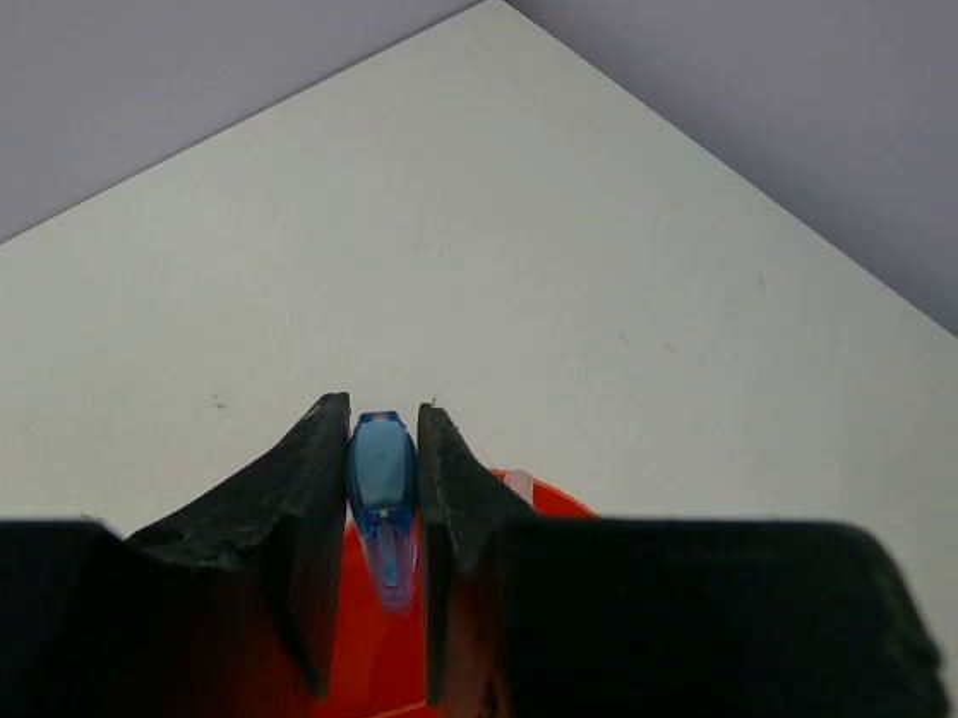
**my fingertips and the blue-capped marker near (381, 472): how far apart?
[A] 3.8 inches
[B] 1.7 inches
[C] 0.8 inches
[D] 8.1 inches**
[C] 0.8 inches

